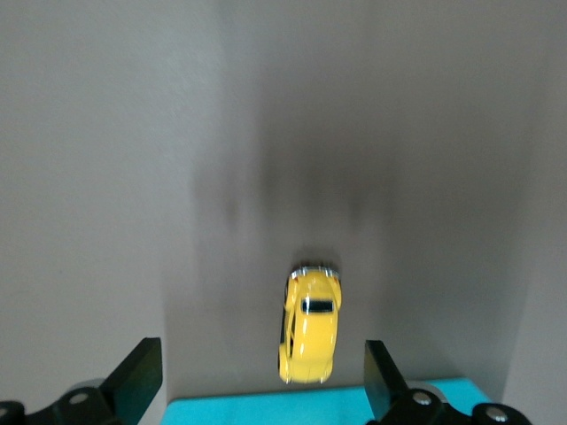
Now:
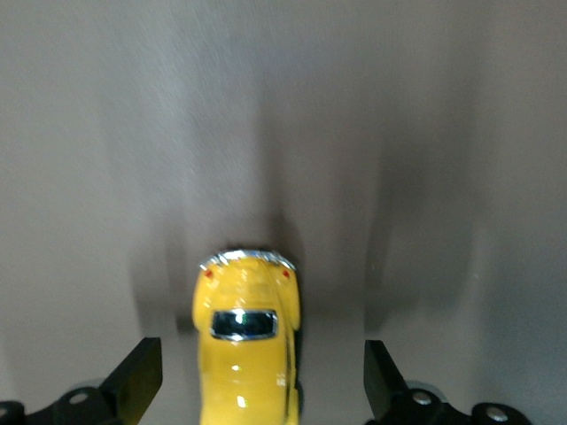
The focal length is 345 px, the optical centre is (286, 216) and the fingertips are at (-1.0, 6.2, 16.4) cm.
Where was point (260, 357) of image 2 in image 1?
[324, 324]
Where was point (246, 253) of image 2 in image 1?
[314, 268]
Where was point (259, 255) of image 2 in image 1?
[320, 269]
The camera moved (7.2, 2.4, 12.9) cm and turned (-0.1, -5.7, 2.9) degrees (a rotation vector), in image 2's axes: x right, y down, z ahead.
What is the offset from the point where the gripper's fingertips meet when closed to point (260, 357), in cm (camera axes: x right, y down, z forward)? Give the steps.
Same point in image 1: (324, 324)
Lens distortion: small
Corrected for the turn = (324, 324) rotated by (0.1, 5.7, -2.9) degrees = (365, 322)
Parallax in x = 365 - 260 = 105 px
Pixels from centre = 365 - 286 = 79 px
Depth = (focal length · move right - pixels from centre · move ahead) / parallax = (345 · 7.2 - 79 · 12.9) / 105 = (2484 - 1019.1) / 105 = 1464.9 / 105 = 14.0 cm
Right of the camera = (x - centre x) · depth / focal length = (260 - 286) · 14.0 / 345 = -1.1 cm
Down from the camera = (y - centre y) · depth / focal length = (357 - 216) · 14.0 / 345 = 5.7 cm
Offset = (right, down, depth) - fingertips = (-1.1, 5.7, 14.0) - (-1.0, 6.2, 16.4) = (-0.1, -0.5, -2.4) cm
Between the fingers? yes
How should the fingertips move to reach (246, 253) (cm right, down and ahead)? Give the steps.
Same point in image 1: (314, 268)
Lens distortion: small
Corrected for the turn = (314, 268) rotated by (0.1, 5.7, -2.9) degrees = (352, 266)
Parallax in x = 352 - 246 = 106 px
Pixels from centre = 352 - 286 = 66 px
Depth = (focal length · move right - pixels from centre · move ahead) / parallax = (345 · 7.2 - 66 · 12.9) / 106 = (2484 - 851.4) / 106 = 1632.6 / 106 = 15.4 cm
Right of the camera = (x - centre x) · depth / focal length = (246 - 286) · 15.4 / 345 = -1.8 cm
Down from the camera = (y - centre y) · depth / focal length = (253 - 216) · 15.4 / 345 = 1.7 cm
Offset = (right, down, depth) - fingertips = (-1.8, 1.7, 15.4) - (-1.0, 6.2, 16.4) = (-0.8, -4.5, -1.0) cm
Between the fingers? no
